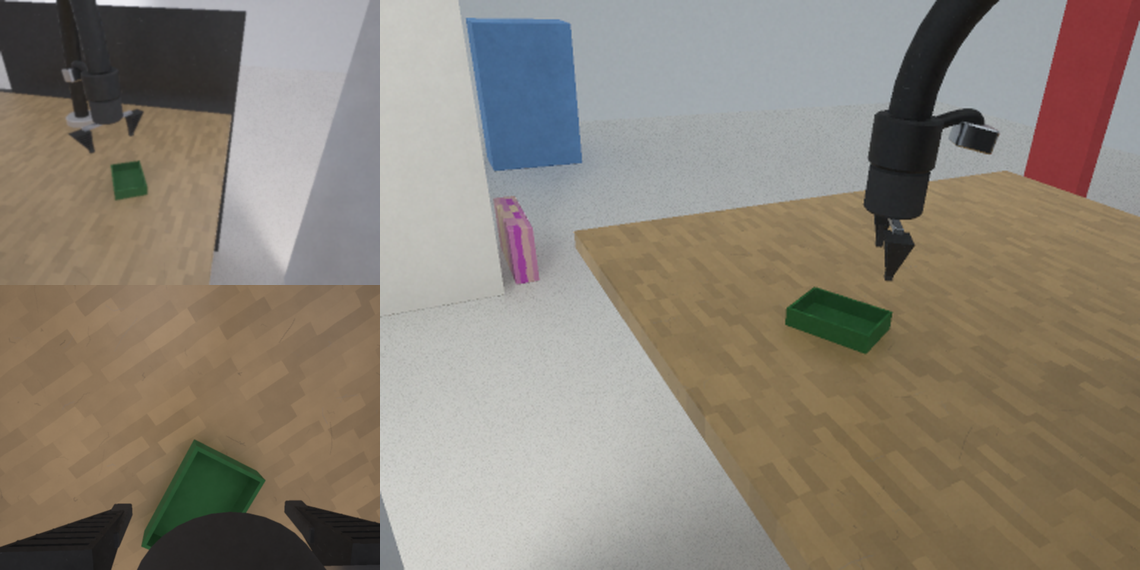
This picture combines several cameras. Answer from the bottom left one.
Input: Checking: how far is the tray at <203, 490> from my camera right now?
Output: 211 mm
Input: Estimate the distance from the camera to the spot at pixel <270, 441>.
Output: 209 mm
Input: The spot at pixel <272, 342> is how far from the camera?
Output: 193 mm
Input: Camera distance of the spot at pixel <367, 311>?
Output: 193 mm
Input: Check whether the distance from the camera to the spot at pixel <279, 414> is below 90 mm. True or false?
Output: False
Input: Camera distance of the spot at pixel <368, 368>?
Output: 202 mm
